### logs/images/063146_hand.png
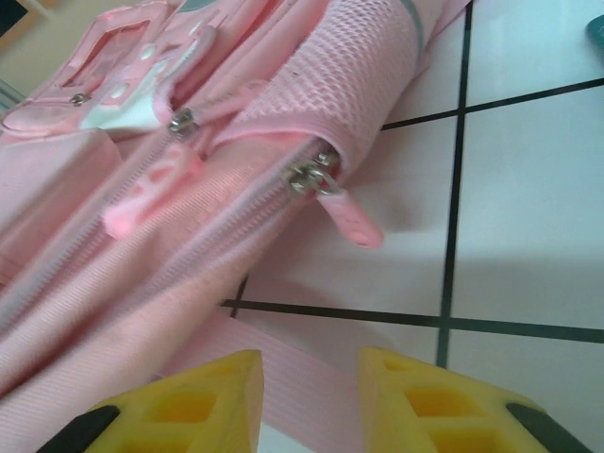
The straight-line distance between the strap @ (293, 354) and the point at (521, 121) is 13 centimeters.
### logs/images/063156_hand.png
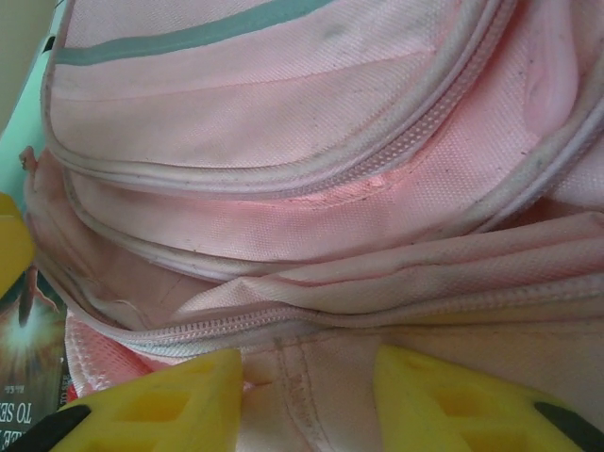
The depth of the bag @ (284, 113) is 10 centimeters.
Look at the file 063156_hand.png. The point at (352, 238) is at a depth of 10 centimeters.
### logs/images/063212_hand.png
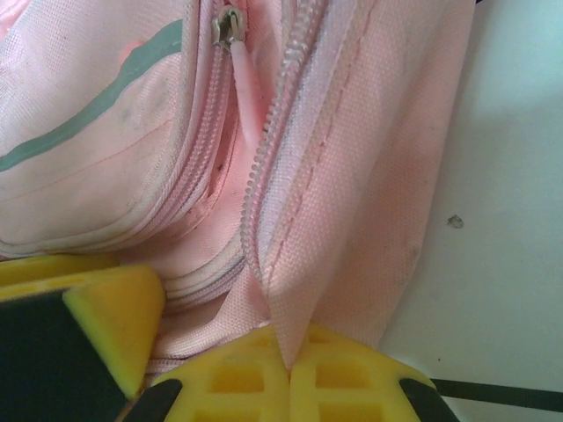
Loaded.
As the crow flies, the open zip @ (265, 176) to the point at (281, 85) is 2 centimeters.
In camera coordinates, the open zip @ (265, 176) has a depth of 8 centimeters.
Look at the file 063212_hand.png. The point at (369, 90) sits 7 centimeters from the camera.
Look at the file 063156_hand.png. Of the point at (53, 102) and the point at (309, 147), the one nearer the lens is the point at (309, 147).
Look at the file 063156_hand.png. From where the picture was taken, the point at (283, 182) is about 10 centimeters away.
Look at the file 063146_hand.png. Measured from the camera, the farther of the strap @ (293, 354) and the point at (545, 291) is the strap @ (293, 354).
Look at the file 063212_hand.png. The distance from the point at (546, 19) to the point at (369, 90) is 5 centimeters.
